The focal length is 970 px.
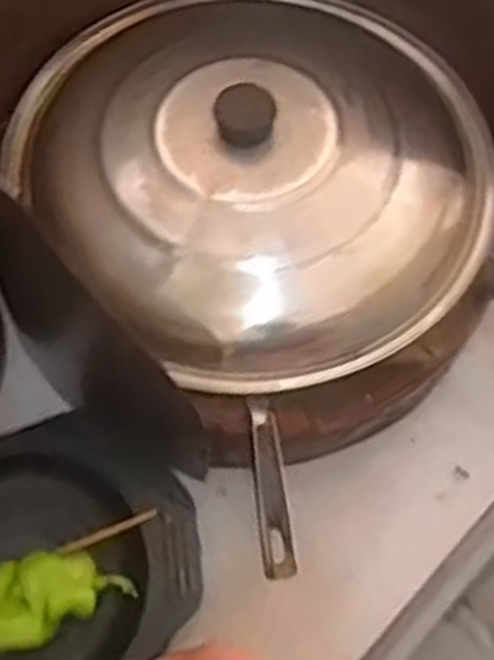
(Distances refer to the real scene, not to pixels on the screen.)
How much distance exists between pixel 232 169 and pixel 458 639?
1017 mm

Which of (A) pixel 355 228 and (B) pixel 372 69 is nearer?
(A) pixel 355 228

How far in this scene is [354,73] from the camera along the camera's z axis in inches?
28.08

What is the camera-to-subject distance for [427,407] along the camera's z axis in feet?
2.350

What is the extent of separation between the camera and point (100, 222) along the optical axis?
0.656 meters

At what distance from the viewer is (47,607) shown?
0.601 m

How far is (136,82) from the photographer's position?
0.688 metres

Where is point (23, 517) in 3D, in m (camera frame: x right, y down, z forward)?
(-0.149, 0.124, 0.656)

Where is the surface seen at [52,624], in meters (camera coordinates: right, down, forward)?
(-0.118, 0.176, 0.601)

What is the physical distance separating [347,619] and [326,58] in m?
0.398

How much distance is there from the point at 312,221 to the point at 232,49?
0.154 m

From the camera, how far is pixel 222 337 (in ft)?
2.187

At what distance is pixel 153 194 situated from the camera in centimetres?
65.3

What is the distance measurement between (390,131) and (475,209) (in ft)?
0.269

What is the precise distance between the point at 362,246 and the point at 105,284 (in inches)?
6.93

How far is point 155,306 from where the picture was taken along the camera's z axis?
2.175 feet

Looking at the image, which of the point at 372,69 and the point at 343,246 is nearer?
the point at 343,246

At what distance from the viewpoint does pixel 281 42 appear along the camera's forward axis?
2.369 ft

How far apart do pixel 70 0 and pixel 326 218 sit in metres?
0.339

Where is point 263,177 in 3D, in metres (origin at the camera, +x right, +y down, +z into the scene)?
(0.011, -0.104, 0.658)
